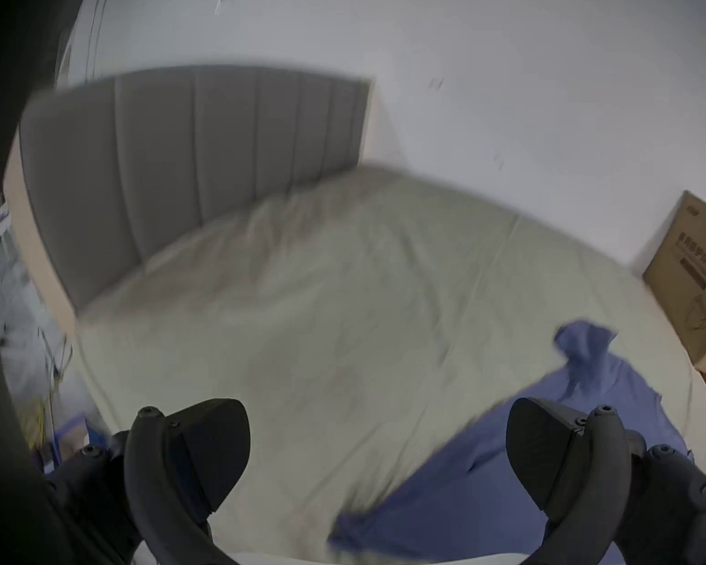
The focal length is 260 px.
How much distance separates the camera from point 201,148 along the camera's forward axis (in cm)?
42.2

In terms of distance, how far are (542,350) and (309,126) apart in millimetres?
812

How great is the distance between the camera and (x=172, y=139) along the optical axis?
353 mm

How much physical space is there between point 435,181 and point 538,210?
46.6cm

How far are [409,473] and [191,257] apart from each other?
48.6 cm

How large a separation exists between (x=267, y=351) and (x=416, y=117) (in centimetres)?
104.4

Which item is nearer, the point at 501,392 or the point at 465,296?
the point at 501,392

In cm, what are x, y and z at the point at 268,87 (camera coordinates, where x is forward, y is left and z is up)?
(47.6, 21.3, 45.6)

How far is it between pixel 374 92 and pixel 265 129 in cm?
65.3

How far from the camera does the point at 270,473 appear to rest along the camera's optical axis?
199 millimetres

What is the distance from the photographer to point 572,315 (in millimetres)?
425

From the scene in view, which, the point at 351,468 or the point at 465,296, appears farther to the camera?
the point at 465,296

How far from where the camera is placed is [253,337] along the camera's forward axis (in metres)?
0.325

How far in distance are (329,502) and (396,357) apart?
0.195 meters

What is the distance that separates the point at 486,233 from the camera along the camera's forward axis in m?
0.664

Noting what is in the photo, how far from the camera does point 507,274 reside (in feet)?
1.680

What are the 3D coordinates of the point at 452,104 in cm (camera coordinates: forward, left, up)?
(80.9, -38.0, 71.1)

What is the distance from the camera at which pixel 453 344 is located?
350 millimetres

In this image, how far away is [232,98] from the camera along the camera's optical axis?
41.5 cm

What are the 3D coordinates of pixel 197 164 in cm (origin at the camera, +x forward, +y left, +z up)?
(43.0, 32.3, 23.5)

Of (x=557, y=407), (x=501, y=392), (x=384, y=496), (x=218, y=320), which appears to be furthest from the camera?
(x=218, y=320)

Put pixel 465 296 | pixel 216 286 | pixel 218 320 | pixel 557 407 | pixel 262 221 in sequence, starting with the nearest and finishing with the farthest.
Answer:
pixel 557 407 < pixel 218 320 < pixel 216 286 < pixel 465 296 < pixel 262 221

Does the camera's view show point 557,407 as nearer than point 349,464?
Yes
